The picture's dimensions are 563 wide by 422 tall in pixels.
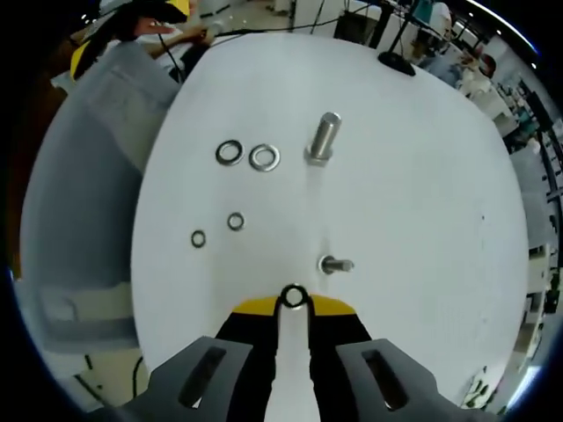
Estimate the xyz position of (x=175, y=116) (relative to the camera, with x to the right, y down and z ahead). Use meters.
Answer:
(-0.170, -0.149, 0.216)

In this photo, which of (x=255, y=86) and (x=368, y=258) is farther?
(x=255, y=86)

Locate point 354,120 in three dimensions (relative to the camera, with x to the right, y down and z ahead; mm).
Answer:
(93, -134, 227)

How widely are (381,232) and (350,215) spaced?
0.042 m

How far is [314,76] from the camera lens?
0.249 meters

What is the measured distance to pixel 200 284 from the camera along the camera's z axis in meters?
0.167

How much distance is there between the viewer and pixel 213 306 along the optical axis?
16.2 cm

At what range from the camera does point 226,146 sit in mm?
204

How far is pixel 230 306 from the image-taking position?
0.164m

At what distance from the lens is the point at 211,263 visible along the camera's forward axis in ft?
0.567

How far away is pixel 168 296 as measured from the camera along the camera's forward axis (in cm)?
16.0

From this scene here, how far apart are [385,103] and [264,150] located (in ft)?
0.756

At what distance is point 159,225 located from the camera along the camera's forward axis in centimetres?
17.8

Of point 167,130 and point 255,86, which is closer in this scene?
point 167,130

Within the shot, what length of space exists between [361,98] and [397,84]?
14.1 centimetres

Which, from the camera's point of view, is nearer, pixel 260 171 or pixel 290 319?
pixel 290 319

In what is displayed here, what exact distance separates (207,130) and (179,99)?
10.8 centimetres

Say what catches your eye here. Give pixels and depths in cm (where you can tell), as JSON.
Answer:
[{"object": "small bolt", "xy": [334, 263], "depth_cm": 15.6}, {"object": "small washer", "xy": [293, 297]}]
